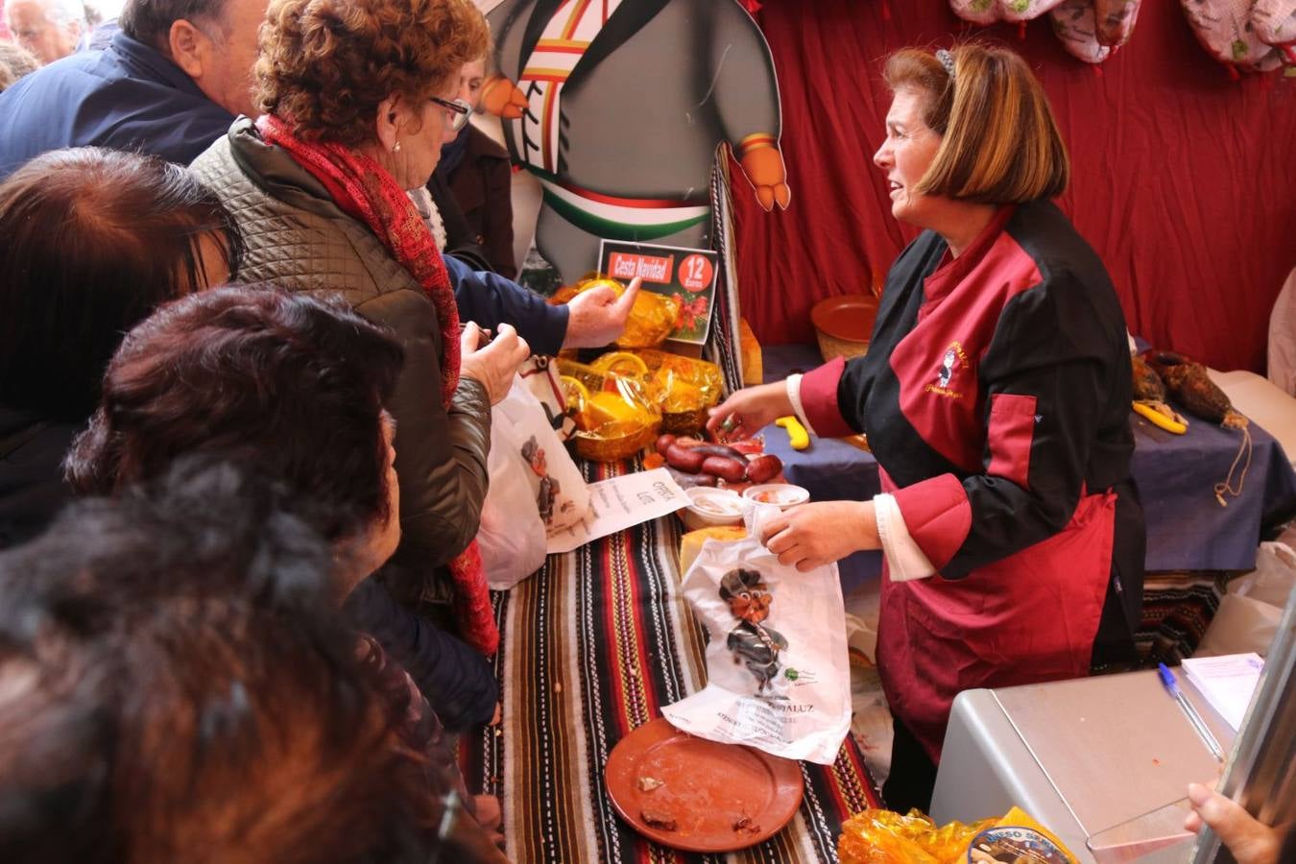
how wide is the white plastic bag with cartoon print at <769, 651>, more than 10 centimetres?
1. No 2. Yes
2
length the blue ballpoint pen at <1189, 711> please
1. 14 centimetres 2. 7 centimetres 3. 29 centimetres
1
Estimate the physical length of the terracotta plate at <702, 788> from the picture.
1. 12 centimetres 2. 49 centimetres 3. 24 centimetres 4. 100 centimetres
3
